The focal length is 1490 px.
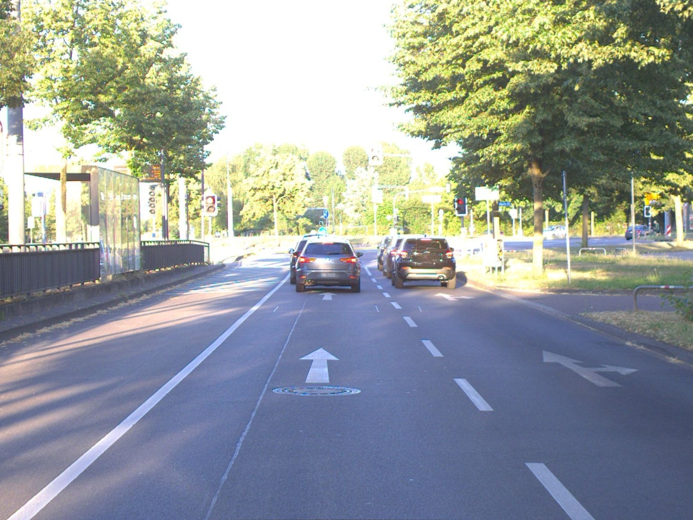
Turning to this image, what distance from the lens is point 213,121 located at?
43.1m

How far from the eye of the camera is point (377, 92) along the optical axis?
44701 millimetres

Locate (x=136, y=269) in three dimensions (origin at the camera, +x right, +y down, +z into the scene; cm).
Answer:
(-538, 25, 3811)

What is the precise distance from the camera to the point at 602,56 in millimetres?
20754

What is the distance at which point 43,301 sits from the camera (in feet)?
84.8

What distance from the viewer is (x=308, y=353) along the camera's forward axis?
19.5 meters

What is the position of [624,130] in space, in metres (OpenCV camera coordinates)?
(7.70, -3.57, 41.30)

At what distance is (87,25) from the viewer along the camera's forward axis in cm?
3253

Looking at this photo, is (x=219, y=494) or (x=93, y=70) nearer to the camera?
(x=219, y=494)

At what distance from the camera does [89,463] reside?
9984 mm

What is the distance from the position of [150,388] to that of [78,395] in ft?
2.82

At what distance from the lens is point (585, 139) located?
40.5m

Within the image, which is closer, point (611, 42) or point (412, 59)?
point (611, 42)

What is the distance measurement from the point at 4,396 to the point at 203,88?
29337 mm

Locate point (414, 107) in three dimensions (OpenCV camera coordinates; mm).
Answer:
(2050, -4559, 44859)

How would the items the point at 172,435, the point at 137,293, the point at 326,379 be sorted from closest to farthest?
1. the point at 172,435
2. the point at 326,379
3. the point at 137,293

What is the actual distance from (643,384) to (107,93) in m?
20.0

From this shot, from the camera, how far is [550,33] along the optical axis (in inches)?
858

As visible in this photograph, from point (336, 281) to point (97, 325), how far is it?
1463 cm

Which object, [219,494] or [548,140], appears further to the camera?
[548,140]

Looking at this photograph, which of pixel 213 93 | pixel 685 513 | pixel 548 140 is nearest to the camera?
pixel 685 513

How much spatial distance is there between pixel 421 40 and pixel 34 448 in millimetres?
31511

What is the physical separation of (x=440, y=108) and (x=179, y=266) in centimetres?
991
